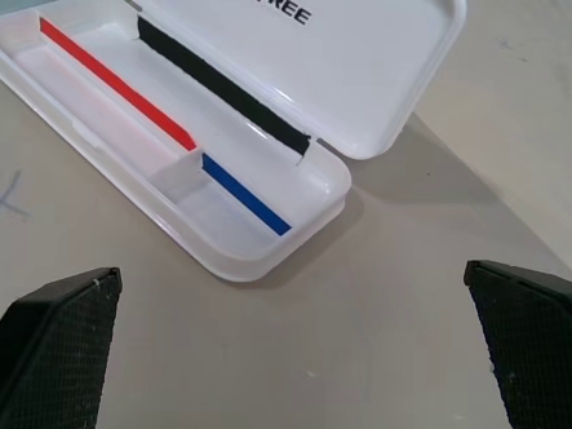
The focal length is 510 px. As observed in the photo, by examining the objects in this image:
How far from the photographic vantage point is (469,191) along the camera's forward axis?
0.933 ft

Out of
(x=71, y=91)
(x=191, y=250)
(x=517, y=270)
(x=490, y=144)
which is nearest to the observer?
(x=517, y=270)

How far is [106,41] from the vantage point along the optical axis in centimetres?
28.6

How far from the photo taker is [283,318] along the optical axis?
0.674ft

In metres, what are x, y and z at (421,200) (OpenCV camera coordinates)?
(0.071, -0.007, 0.272)

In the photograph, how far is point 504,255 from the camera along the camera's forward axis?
0.26 m

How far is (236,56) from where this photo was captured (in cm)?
26.5

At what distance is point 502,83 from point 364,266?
0.716ft

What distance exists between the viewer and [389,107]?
0.23m

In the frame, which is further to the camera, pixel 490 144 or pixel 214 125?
pixel 490 144

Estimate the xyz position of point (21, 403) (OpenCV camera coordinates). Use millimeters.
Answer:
(-32, 23, 58)

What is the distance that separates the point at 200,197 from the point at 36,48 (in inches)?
5.03

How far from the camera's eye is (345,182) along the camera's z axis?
24.7 cm

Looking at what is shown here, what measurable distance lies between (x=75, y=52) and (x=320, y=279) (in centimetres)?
17.7

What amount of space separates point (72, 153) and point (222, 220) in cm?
7.9

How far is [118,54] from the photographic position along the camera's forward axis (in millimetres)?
281

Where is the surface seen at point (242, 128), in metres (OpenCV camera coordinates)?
(-0.023, -0.044, 0.268)

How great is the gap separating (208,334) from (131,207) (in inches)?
2.80

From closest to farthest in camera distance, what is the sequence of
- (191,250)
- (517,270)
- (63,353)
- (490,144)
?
(63,353) → (517,270) → (191,250) → (490,144)

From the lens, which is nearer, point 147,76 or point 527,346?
point 527,346

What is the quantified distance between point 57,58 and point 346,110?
0.16m

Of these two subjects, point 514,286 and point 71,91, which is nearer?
point 514,286

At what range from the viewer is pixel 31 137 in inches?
9.32
